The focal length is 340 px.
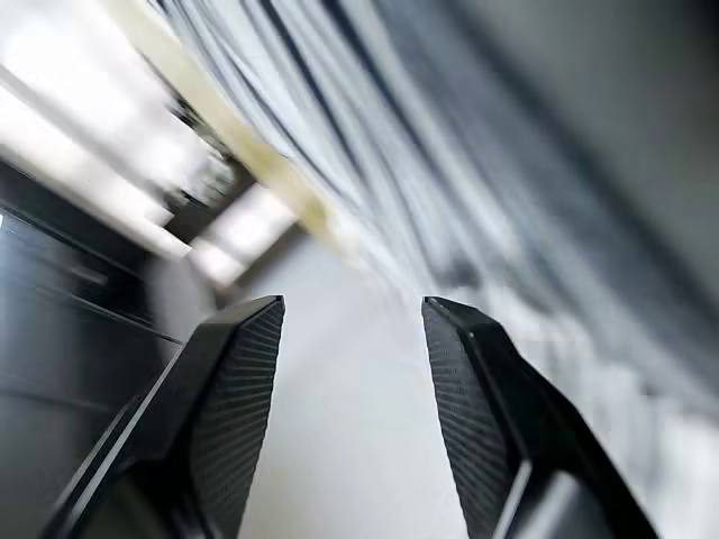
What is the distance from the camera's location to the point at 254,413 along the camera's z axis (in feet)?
0.250

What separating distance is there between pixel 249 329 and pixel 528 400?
0.057m

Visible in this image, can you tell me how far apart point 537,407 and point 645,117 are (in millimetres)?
54

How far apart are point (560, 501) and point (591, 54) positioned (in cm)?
7.2

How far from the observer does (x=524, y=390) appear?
0.060 m

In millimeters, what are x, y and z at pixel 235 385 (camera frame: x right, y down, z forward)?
(-26, 20, 69)

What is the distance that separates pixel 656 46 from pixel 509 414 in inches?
2.55

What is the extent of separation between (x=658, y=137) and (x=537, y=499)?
0.065 metres

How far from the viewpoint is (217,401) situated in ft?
0.205

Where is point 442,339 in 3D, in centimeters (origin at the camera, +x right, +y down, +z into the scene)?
(1.9, 1.2, 8.3)

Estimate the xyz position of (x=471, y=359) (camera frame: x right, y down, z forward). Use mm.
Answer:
(21, 14, 67)

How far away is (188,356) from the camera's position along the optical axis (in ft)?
0.207

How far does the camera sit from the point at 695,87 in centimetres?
5.4

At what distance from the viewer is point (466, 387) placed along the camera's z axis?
0.070 metres

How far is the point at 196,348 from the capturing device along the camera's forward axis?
0.211 ft

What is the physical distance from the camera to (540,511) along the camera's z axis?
5.2 cm

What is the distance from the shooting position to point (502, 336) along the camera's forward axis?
7.0 cm
